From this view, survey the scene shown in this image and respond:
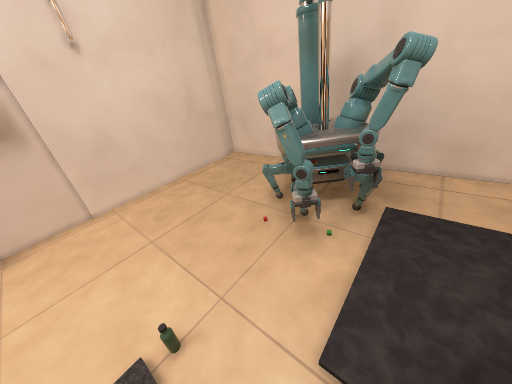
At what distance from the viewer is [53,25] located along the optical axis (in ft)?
3.769

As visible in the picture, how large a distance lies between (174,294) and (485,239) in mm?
1258

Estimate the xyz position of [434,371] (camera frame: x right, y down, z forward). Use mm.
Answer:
(432, 435, 485)

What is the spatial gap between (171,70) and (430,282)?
2118mm

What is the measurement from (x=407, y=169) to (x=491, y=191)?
411 millimetres

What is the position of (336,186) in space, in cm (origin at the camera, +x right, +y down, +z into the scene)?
(55.2, -3.8, 137.1)

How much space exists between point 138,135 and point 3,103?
0.670 m

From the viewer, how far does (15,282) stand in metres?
1.010

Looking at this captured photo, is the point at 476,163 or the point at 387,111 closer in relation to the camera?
the point at 387,111

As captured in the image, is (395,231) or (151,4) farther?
(151,4)

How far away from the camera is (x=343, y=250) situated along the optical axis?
2.893 feet

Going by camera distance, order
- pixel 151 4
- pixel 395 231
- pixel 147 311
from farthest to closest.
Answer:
pixel 151 4 → pixel 395 231 → pixel 147 311

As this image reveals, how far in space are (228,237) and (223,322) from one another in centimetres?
43.7

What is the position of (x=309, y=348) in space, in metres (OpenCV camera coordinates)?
(0.157, 0.458, 0.586)

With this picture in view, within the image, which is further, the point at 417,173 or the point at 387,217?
the point at 417,173

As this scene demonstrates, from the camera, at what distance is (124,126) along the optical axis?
1513 mm

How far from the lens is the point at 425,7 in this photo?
1023 millimetres

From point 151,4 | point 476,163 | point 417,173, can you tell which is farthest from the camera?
point 151,4

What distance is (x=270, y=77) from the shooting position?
1727mm

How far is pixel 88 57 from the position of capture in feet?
4.220

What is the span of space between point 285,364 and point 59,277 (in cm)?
114.7

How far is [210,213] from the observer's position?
130.7cm

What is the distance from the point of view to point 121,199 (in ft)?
5.247
